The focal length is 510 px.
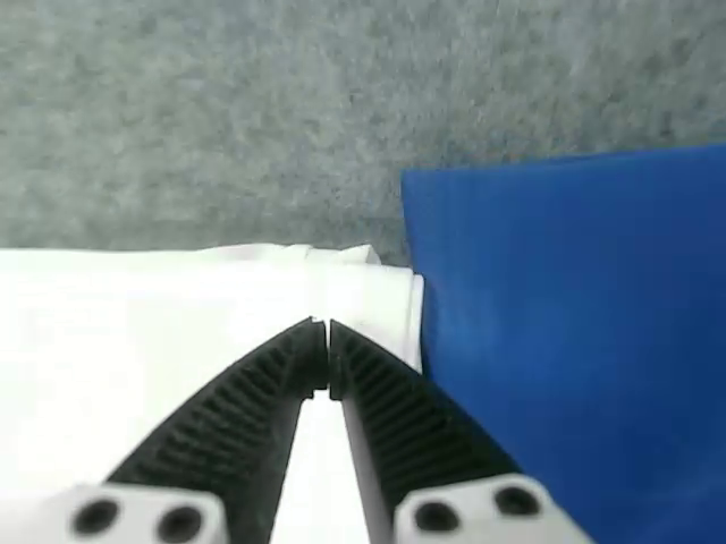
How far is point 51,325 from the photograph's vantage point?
0.531 feet

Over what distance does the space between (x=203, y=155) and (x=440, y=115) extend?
0.227 ft

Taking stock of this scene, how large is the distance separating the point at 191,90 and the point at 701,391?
16.6cm

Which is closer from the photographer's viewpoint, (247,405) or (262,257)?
(247,405)

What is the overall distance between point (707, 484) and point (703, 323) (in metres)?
0.05

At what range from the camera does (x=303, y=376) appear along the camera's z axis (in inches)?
4.70

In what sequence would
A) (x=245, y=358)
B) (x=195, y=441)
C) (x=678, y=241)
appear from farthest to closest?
1. (x=678, y=241)
2. (x=245, y=358)
3. (x=195, y=441)

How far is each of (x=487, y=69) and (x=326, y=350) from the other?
0.09m

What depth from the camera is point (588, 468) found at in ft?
0.49

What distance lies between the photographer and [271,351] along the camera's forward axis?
0.12 m

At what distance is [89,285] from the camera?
0.16m

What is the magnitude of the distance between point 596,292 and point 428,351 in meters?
0.05

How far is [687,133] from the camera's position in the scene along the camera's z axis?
0.14 meters

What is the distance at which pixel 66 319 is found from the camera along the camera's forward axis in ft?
0.53

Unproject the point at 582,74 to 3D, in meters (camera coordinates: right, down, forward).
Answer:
(0.061, -0.053, 0.141)

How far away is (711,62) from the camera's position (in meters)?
0.14

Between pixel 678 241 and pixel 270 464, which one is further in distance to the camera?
pixel 678 241

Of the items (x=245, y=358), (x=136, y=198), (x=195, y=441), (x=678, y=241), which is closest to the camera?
(x=195, y=441)

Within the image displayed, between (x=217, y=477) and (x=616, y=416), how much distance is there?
0.380 ft

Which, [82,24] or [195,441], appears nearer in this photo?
[195,441]

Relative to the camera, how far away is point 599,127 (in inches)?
5.71

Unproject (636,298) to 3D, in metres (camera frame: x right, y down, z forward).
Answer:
(0.075, 0.009, 0.139)

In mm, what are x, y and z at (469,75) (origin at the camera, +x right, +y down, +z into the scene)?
(31, -53, 142)
